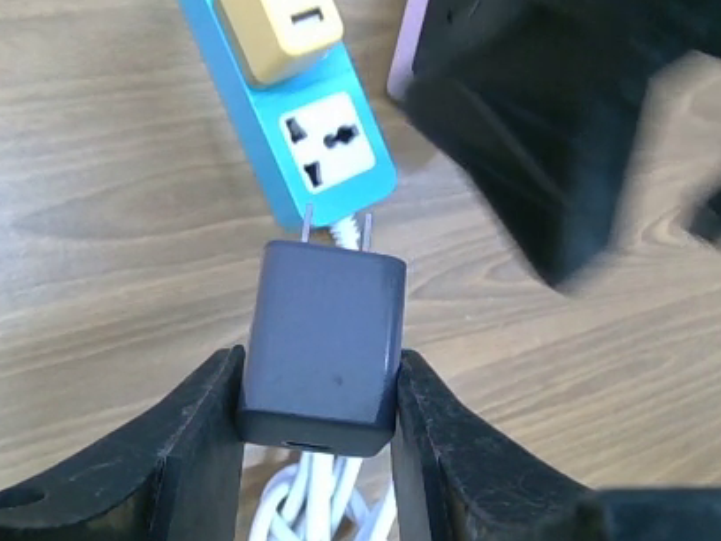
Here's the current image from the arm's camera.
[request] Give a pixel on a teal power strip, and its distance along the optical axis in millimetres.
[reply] (246, 117), 284 mm
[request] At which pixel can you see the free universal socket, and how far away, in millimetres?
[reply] (338, 149), 288 mm
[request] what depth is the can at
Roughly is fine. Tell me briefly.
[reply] I can't tell, because I don't see any can.
